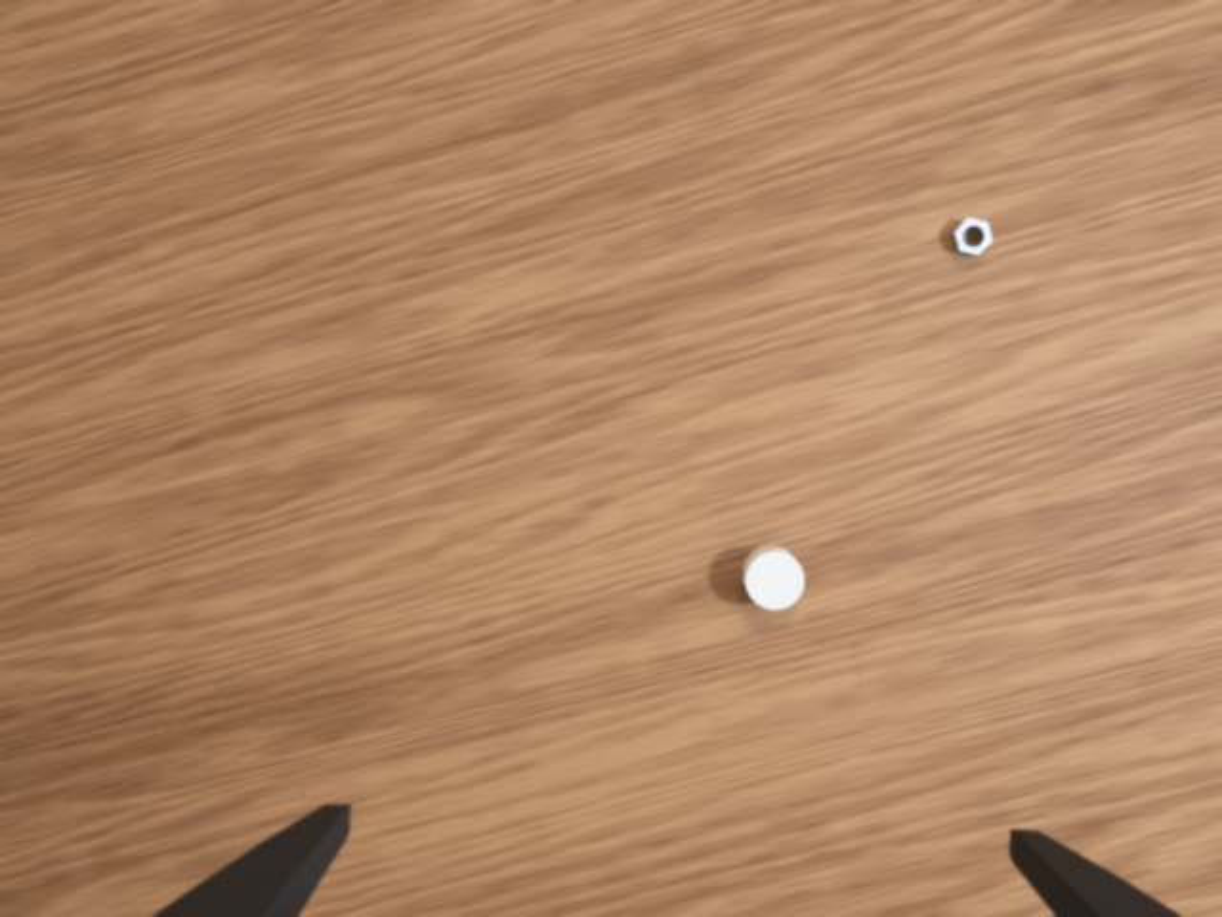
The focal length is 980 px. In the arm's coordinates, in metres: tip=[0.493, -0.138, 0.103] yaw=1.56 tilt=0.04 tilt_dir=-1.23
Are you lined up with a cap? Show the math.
Cap: pixel (772, 577)
Spot straight below the gripper: (670, 627)
Gap right in the image ≈ 0.030 m
Gap up in the image ≈ 0.019 m
Image right, in the arm's axes = (cos(yaw), sin(yaw)) = (cos(1.56), sin(1.56)) = (0.011, 1.000)
Image up, in the arm's axes = (-sin(yaw), cos(yaw)) = (-1.000, 0.011)
Move = gap right × image right + gap up × image up = 0.030 × (0.011, 1.000) + 0.019 × (-1.000, 0.011) = (-0.019, 0.030) m
New position = tip + move = (0.493, -0.138) + (-0.019, 0.030) = (0.474, -0.108) m
Length of the move = √((-0.019)² + 0.030²) = 0.036 m
Lined up (within 0.02 m)? 0.036 ≥ 0.02, so no
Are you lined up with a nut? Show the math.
Nut: pixel (974, 226)
Spot straight below the gripper: (670, 627)
Gap right in the image ≈ 0.086 m
Gap up in the image ≈ 0.124 m
Image right, in the arm's axes = (cos(yaw), sin(yaw)) = (cos(1.56), sin(1.56)) = (0.011, 1.000)
Image up, in the arm's axes = (-sin(yaw), cos(yaw)) = (-1.000, 0.011)
Move = gap right × image right + gap up × image up = 0.086 × (0.011, 1.000) + 0.124 × (-1.000, 0.011) = (-0.123, 0.087) m
New position = tip + move = (0.493, -0.138) + (-0.123, 0.087) = (0.370, -0.051) m
Length of the move = √((-0.123)² + 0.087²) = 0.151 m
Lined up (within 0.02 m)? 0.151 ≥ 0.02, so no
